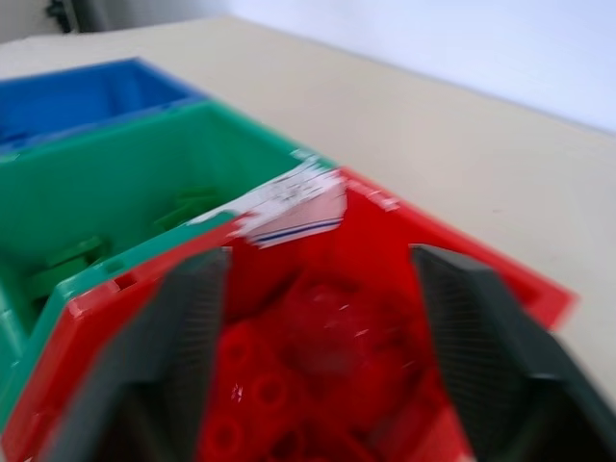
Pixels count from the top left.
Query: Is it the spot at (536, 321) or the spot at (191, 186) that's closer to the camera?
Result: spot at (536, 321)
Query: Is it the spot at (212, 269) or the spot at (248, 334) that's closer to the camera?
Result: spot at (212, 269)
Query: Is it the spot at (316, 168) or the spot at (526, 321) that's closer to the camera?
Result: spot at (526, 321)
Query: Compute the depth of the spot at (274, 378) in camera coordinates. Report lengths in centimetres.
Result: 15.0
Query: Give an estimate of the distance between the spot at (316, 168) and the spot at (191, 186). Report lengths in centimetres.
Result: 11.6
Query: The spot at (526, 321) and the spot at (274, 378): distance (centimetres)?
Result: 10.7
